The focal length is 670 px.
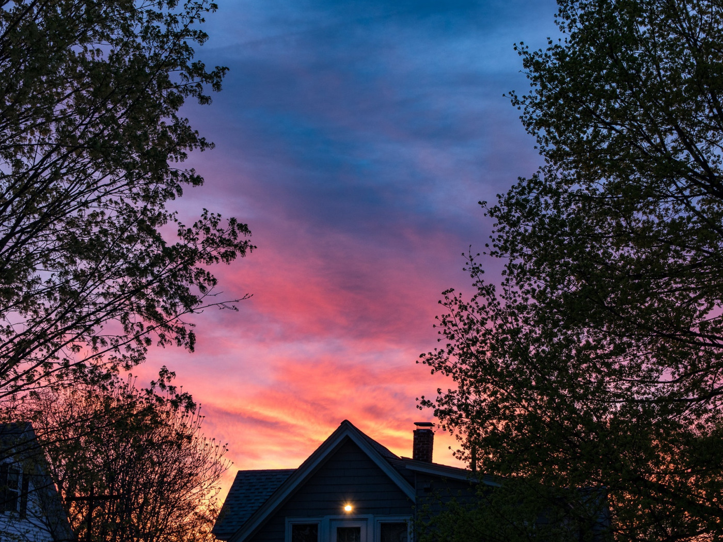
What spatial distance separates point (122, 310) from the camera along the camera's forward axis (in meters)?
9.18

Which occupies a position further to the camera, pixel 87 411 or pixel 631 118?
pixel 87 411

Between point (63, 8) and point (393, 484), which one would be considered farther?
point (393, 484)

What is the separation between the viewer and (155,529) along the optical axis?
20193 mm

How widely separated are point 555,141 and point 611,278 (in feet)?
8.72

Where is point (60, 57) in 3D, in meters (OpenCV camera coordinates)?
(-3.71, -2.63, 8.27)

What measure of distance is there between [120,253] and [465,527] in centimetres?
693

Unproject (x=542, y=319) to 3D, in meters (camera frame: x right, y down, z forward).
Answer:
(2.89, 0.78, 10.79)

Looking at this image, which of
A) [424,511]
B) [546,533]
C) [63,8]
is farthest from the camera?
[424,511]

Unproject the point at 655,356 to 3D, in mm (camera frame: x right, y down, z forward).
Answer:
(4411, 1290, 10151)

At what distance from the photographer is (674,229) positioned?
31.8 feet

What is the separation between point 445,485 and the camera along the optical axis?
18.7 metres

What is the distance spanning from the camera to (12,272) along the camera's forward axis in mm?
8055

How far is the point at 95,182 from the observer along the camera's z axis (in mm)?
9006

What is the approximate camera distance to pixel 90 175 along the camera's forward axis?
29.2 ft

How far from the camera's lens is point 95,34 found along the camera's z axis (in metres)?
9.27

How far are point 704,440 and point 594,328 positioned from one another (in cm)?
236

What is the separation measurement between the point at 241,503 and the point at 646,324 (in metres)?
17.0

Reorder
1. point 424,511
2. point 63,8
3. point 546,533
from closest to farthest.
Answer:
1. point 63,8
2. point 546,533
3. point 424,511

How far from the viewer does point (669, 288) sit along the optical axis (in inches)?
408

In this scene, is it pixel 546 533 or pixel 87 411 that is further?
pixel 87 411

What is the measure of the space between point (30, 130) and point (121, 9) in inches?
87.4

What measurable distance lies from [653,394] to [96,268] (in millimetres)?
8124
